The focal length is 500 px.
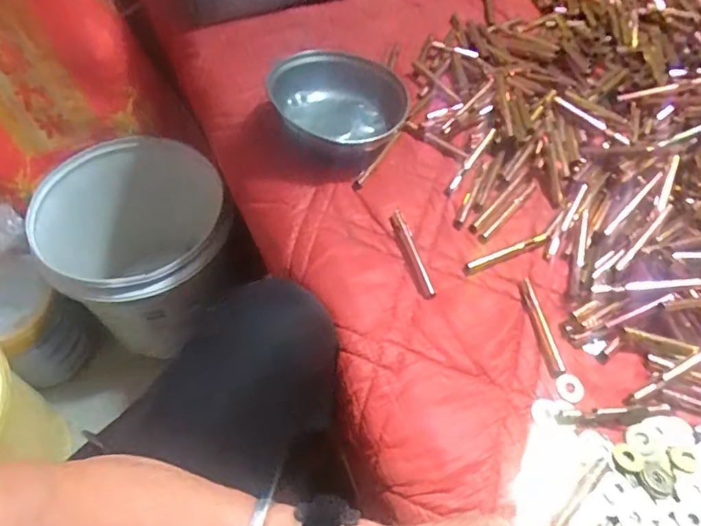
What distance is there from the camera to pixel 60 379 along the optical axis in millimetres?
857

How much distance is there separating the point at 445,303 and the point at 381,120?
229mm

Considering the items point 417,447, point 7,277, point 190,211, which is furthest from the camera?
point 190,211

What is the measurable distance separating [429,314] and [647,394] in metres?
0.18

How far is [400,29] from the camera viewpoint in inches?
28.28

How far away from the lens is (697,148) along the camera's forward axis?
0.50 m

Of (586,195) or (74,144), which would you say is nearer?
(586,195)

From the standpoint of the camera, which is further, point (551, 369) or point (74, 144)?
point (74, 144)

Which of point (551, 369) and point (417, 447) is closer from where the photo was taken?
point (417, 447)

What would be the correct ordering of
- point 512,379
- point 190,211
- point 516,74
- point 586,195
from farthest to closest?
point 190,211 > point 516,74 > point 586,195 > point 512,379

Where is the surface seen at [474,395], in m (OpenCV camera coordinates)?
(0.095, 0.102, 0.387)

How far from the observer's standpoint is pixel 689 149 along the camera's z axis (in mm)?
500

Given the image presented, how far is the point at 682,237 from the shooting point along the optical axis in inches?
17.47

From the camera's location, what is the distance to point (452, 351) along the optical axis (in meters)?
0.41

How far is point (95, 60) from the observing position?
0.75 meters

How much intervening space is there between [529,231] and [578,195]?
0.207 ft

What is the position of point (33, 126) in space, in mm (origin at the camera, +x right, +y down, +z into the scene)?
(-478, -206, 758)

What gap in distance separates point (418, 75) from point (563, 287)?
0.31m

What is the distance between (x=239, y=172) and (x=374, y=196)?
15.3 centimetres

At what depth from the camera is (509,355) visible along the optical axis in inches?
16.10

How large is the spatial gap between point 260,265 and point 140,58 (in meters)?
0.41

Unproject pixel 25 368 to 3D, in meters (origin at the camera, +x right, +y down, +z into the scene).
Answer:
(-0.528, 0.171, 0.817)

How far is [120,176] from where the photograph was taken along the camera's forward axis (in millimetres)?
838
